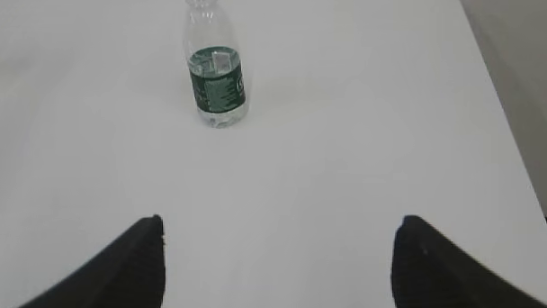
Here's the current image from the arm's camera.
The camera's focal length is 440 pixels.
* **the green label depth along approach from the gripper tips:** 375 mm
* **left/right shift for the green label:** 55 mm left
* **the bottle axial distance ahead of gripper:** 371 mm
* **the bottle offset from gripper (L/R):** 62 mm left
